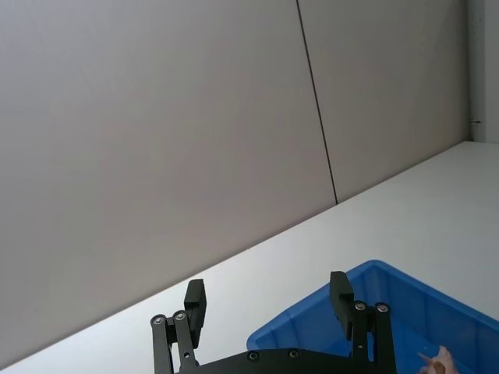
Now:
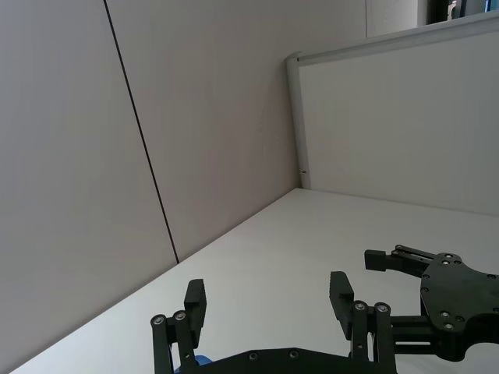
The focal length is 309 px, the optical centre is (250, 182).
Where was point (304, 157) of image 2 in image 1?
[480, 104]
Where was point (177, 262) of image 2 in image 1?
[335, 203]
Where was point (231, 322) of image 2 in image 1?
[395, 251]
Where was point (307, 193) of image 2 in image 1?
[479, 146]
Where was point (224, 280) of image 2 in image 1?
[384, 219]
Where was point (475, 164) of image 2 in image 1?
out of view
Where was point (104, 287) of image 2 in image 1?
[278, 212]
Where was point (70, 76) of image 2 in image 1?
[261, 30]
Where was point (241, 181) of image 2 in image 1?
[402, 129]
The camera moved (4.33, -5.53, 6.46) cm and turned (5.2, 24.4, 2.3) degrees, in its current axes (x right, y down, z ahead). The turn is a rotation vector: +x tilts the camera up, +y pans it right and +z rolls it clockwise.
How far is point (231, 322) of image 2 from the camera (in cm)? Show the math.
Same point in image 1: (395, 251)
Lens distortion: small
Without the rotation = (395, 251) rotated by (-5.2, -24.4, -2.3) degrees = (258, 270)
Shift in y = 270 − 322 = -52 px
Pixels from centre = 270 − 182 = 88 px
Depth = (focal length × move down − pixels from centre × move ahead) ÷ shift = (309 × (-5.53) − 88 × 6.46) ÷ (-52) = (-1708.77 − 568.48) ÷ (-52) = -2277.25 ÷ (-52) = 43.8 cm
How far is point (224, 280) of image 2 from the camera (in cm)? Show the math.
Same point in image 1: (384, 219)
Lens distortion: small
Without the rotation = (384, 219) rotated by (-5.2, -24.4, -2.3) degrees = (247, 241)
Shift in y = 241 − 280 = -39 px
Pixels from centre = 241 − 182 = 59 px
Depth = (focal length × move down − pixels from centre × move ahead) ÷ shift = (309 × (-5.53) − 59 × 6.46) ÷ (-39) = (-1708.77 − 381.14) ÷ (-39) = -2089.91 ÷ (-39) = 53.6 cm
